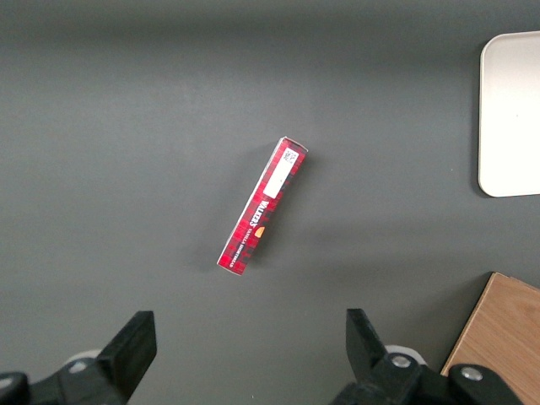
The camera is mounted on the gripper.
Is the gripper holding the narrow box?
No, it isn't
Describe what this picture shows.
A slim red checked box lies on a grey surface, with part of a white tray-like object and a wooden piece at the right and two black gripper fingers at the bottom.
What depth would a depth sensor at the camera report for pixel <283, 63>? In inches, please.
20.5
How far does the red box @ <263, 207> lie from the point of view of this shot? In inches, please.
18.9
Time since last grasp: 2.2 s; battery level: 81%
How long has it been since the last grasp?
2.2 s
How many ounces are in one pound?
16 ounces
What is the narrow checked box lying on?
A plain grey surface
